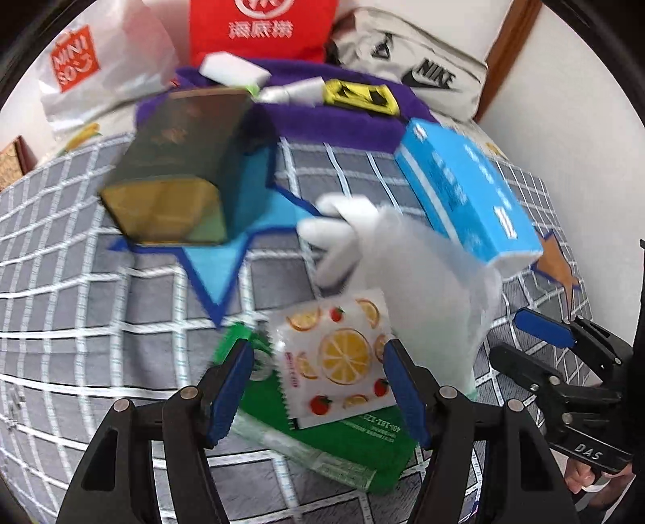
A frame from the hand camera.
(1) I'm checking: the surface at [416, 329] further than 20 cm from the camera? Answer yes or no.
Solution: no
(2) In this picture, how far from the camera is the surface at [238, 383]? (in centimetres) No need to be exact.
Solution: 9
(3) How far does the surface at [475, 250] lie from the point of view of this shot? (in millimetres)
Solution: 152
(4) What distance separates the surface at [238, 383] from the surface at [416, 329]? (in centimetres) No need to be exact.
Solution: 10
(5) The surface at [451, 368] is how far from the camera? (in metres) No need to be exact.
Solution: 0.13
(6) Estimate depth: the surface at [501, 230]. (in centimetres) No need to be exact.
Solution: 14
